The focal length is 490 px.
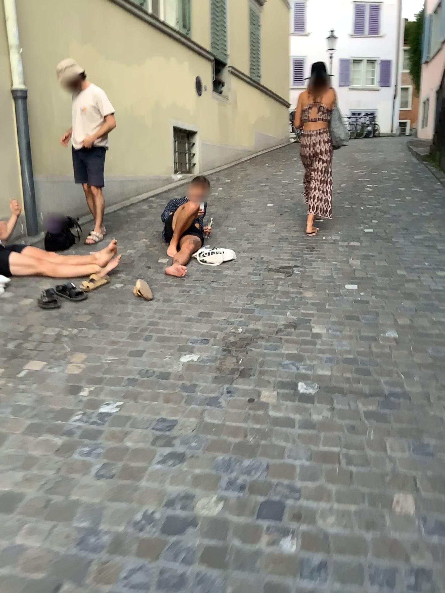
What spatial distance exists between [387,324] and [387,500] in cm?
149

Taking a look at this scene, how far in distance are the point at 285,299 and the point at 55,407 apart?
1.76 m

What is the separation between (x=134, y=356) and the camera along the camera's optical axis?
8.68 ft

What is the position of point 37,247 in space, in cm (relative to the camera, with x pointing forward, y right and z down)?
(427, -160, -36)

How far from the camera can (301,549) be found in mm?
1493

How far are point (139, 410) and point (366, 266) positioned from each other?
8.28 ft

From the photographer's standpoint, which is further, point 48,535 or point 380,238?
point 380,238

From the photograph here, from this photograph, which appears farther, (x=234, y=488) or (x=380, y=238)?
(x=380, y=238)

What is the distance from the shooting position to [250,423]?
6.88 ft

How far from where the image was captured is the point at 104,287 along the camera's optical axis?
12.1 feet

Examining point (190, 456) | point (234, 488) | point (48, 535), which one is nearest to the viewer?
point (48, 535)

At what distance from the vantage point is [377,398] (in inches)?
89.1

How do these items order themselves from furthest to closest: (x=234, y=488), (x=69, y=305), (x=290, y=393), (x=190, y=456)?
(x=69, y=305)
(x=290, y=393)
(x=190, y=456)
(x=234, y=488)

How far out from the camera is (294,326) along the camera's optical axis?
3004 millimetres

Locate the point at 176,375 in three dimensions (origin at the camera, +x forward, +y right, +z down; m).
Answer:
(2.47, -0.23, 0.43)

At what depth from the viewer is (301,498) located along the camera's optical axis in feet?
5.56

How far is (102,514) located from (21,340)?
4.89 ft

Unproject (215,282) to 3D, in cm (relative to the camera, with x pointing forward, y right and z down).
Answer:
(376, -5, -6)

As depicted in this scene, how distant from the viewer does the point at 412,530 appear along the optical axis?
5.11ft

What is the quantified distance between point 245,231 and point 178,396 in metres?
2.82

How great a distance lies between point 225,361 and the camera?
2.60 meters

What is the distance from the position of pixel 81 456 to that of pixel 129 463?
200 mm

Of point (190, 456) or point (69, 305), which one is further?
point (69, 305)
